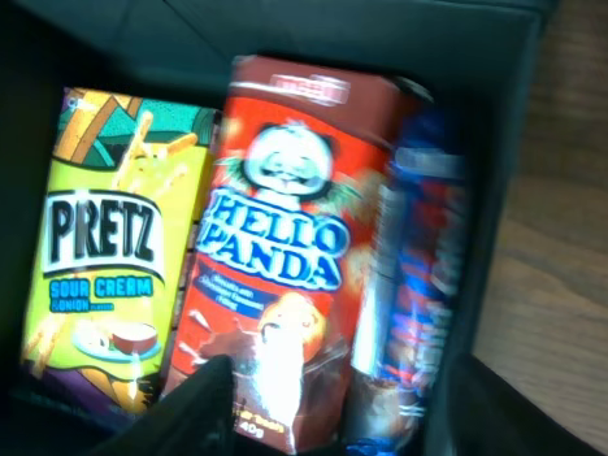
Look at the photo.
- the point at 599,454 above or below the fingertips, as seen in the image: below
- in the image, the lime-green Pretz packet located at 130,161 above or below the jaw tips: above
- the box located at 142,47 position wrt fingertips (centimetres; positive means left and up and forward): (8.5, 6.9, 12.5)
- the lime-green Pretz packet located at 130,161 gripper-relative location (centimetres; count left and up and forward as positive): (9.0, 2.3, 10.7)
